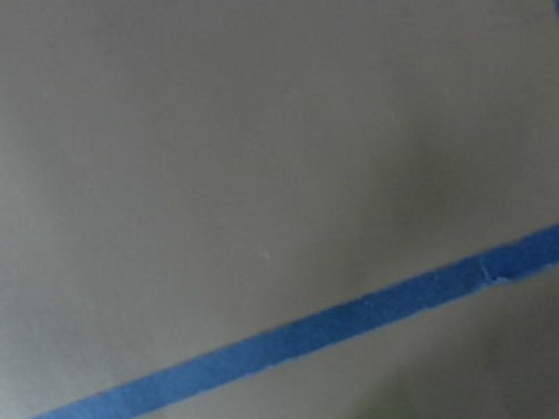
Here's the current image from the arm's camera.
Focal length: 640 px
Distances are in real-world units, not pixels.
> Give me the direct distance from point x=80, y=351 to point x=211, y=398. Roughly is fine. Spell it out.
Four centimetres.
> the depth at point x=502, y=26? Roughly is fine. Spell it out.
Sixteen centimetres.
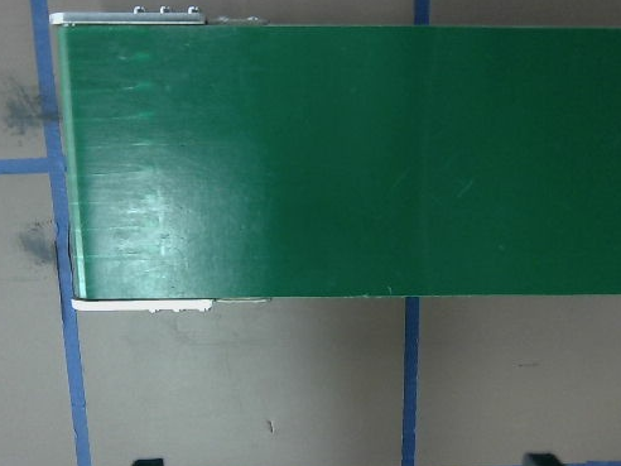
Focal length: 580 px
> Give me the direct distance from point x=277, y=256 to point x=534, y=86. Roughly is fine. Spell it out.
Seventeen centimetres.
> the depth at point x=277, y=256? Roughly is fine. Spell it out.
Thirty-four centimetres.
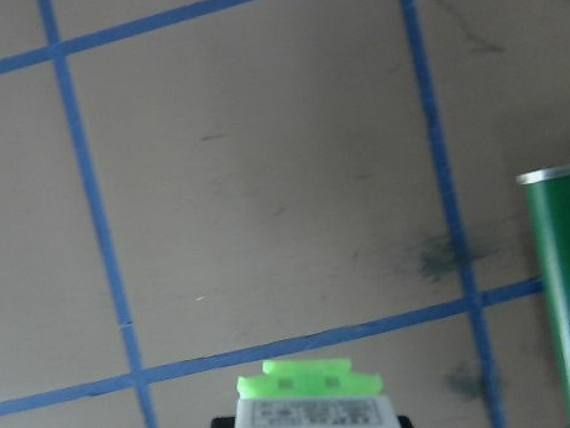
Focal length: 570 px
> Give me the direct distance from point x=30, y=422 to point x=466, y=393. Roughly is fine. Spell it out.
Thirty-two centimetres.
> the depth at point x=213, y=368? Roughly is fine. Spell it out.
Forty centimetres.
